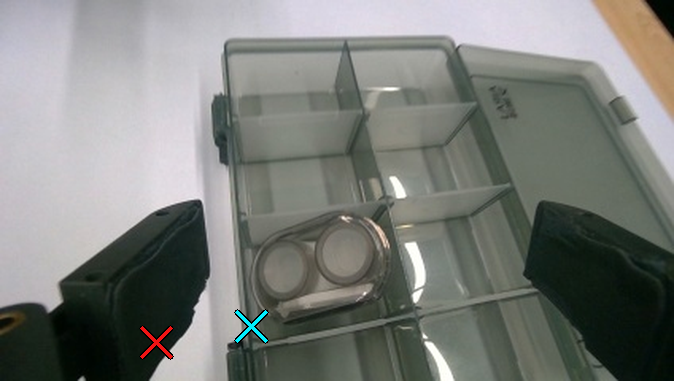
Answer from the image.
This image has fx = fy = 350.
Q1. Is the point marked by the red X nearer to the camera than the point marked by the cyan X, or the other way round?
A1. the point marked by the red X

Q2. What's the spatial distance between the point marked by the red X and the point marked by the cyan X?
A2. ~0.062 m

